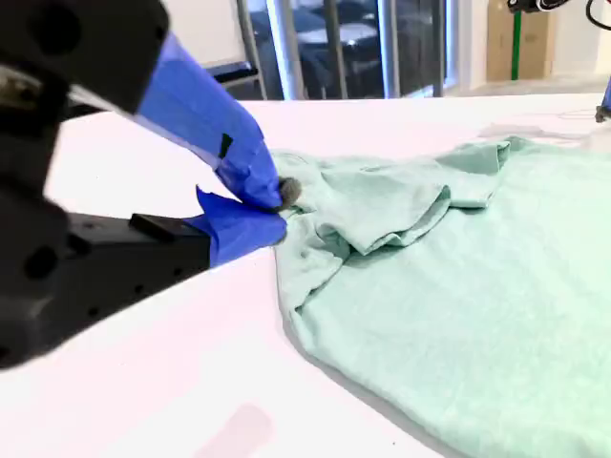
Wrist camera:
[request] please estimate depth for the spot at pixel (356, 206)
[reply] 20.3cm
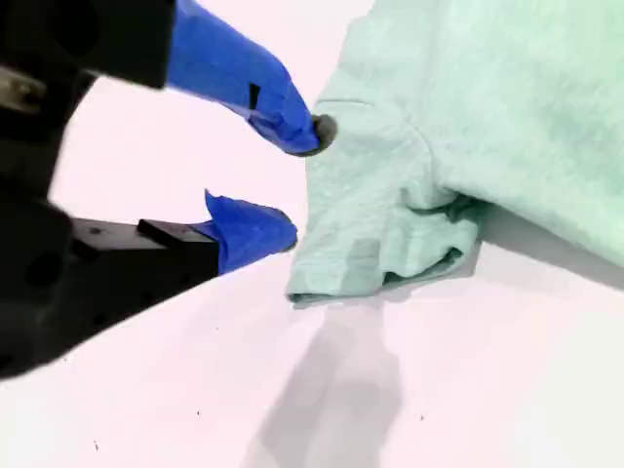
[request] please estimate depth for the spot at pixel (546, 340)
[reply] 9.5cm
